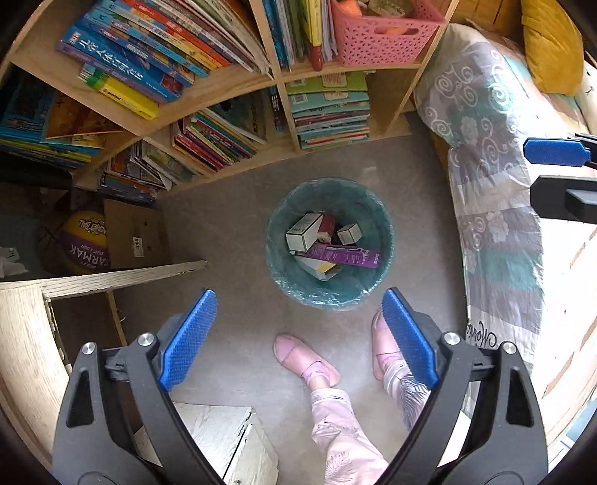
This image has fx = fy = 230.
- measured depth of the spot at pixel (386, 177) (mm): 682
- pixel of the wooden bookshelf: (232, 86)
- teal liner position in the image: (384, 228)
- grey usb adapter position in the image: not in the image
- distance from camera to the spot at pixel (404, 258) (mm): 665
